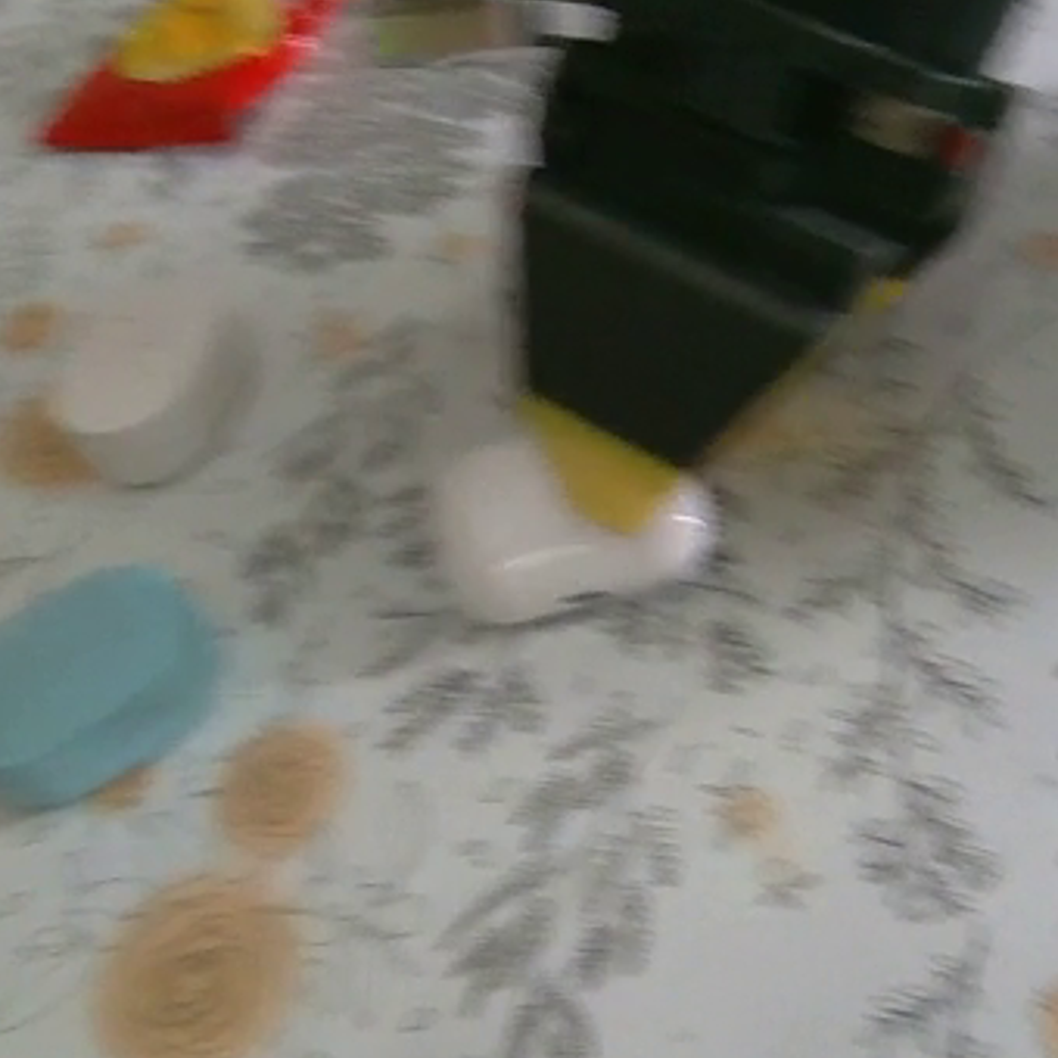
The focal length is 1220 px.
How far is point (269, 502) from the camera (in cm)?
30.8
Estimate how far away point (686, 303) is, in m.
0.193
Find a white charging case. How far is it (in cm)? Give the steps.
Location: (150, 378)
Opposite edges: (62, 429), (235, 350)
Size in pixels = sqrt((235 - 62)**2 + (429 - 350)**2) = 190 px
Real size ~ 4.8 cm
Distance from the camera = focal length * real size / size in pixels = 1220 * 4.8 / 190 = 30.8 cm
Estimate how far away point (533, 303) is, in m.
0.205
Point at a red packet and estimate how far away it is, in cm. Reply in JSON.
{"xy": [194, 66], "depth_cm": 41.8}
